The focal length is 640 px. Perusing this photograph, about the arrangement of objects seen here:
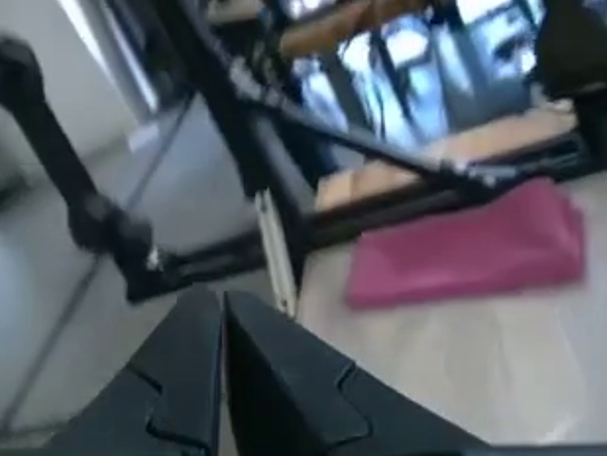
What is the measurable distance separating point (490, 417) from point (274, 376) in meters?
0.519

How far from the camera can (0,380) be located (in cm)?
268.8

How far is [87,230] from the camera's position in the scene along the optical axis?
87.7 centimetres

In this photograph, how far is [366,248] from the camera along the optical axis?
2.601 ft

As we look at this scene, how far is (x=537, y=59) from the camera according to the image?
0.695 meters

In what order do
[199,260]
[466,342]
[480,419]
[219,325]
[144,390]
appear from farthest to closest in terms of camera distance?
[199,260] → [466,342] → [480,419] → [219,325] → [144,390]

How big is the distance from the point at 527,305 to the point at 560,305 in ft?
0.090

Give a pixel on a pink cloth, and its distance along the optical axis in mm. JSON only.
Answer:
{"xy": [472, 246], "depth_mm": 713}

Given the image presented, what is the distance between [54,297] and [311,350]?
330.9cm

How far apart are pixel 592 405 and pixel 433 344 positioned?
0.147 meters

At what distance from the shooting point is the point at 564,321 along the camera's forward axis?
608 mm

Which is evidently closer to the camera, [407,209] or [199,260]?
[407,209]

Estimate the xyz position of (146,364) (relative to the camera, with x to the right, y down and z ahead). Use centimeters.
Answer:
(-1.9, 1.6, 7.4)

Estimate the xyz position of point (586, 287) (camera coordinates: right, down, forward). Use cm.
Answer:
(24.5, 5.2, 63.0)

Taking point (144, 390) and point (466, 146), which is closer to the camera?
point (144, 390)

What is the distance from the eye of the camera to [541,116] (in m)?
0.866

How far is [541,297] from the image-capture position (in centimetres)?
64.1

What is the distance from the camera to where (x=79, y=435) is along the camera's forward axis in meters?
0.058
